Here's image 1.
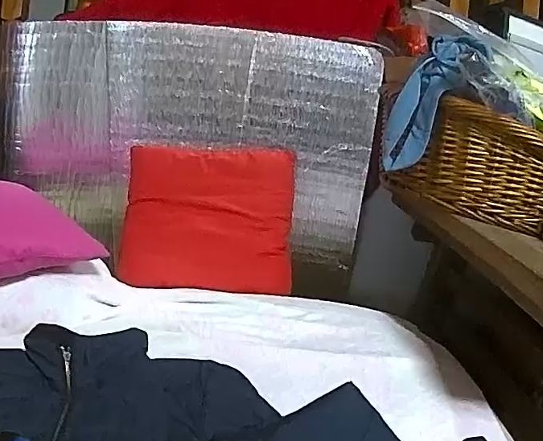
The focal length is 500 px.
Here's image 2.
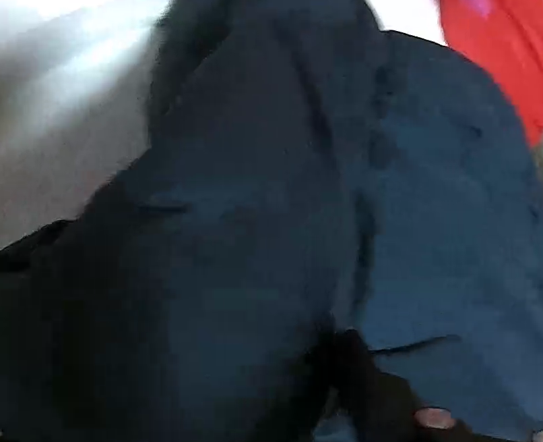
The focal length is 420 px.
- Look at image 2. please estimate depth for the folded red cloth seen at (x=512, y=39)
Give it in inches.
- 26.3 inches or so.
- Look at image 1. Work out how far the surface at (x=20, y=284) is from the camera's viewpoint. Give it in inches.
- The depth is 32.1 inches.
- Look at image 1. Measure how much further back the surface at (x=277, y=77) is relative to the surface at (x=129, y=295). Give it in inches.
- The surface at (x=277, y=77) is farther by 10.3 inches.
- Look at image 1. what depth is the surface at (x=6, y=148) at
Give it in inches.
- Close to 47.0 inches.
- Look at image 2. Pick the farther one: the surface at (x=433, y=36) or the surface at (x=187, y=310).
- It's the surface at (x=433, y=36).
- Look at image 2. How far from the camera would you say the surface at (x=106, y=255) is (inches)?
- Its depth is about 3.3 inches.
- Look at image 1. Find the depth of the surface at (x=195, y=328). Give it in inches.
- About 33.1 inches from the camera.
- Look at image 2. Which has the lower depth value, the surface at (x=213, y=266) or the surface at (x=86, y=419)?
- The surface at (x=86, y=419) is in front.
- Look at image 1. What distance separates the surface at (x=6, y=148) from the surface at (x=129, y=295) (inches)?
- It comes to 24.1 inches.
